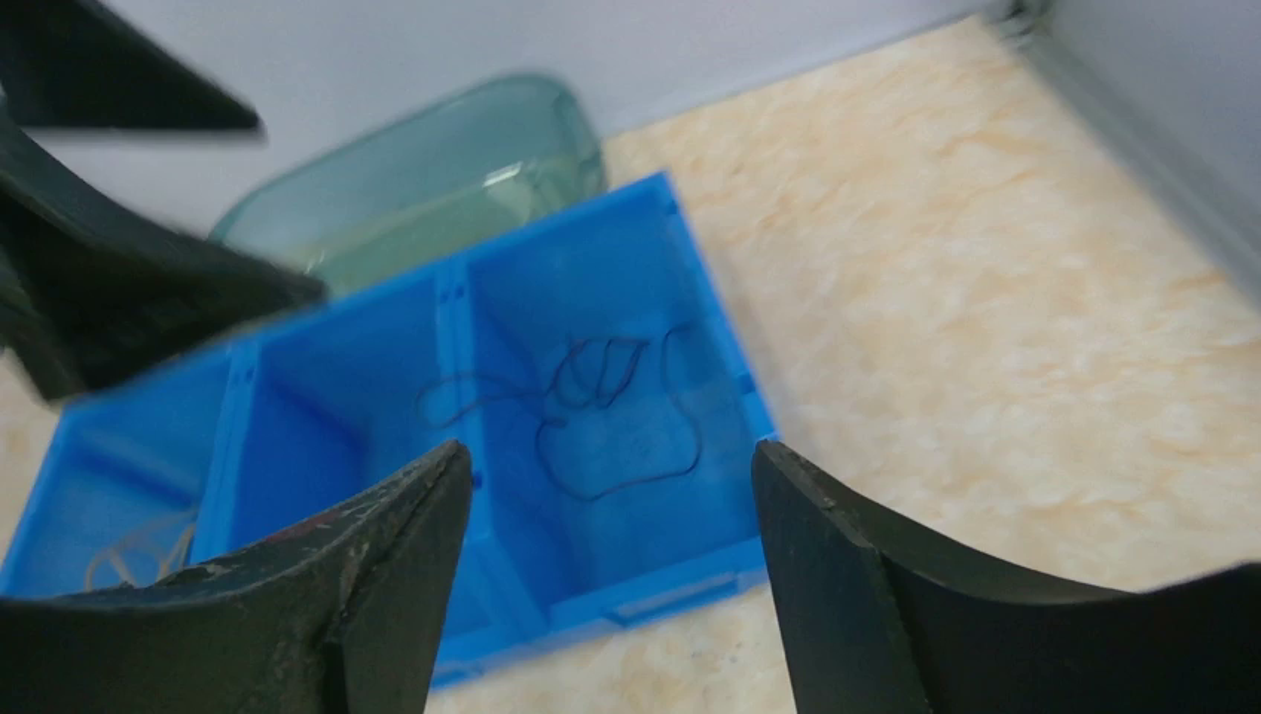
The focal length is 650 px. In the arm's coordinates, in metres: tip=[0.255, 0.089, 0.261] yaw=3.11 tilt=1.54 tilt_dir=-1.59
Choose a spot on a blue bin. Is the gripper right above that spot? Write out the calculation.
Blue bin: pixel (544, 350)
Spot straight below the gripper: (765, 679)
Offset right in the image ≈ -0.132 m
Offset up in the image ≈ 0.233 m
Image right, in the arm's axes = (cos(yaw), sin(yaw)) = (cos(3.11), sin(3.11)) = (-1.000, 0.032)
Image up, in the arm's axes = (-sin(yaw), cos(yaw)) = (-0.032, -1.000)
Move = offset right · image right + offset up · image up = -0.132 · (-1.000, 0.032) + 0.233 · (-0.032, -1.000) = (0.125, -0.237) m
New position = tip + move = (0.255, 0.089) + (0.125, -0.237) = (0.380, -0.148) m
Distance to move = √(0.125² + (-0.237)²) = 0.268 m
Lined up (within 0.02 m)? 0.268 ≥ 0.02, so no
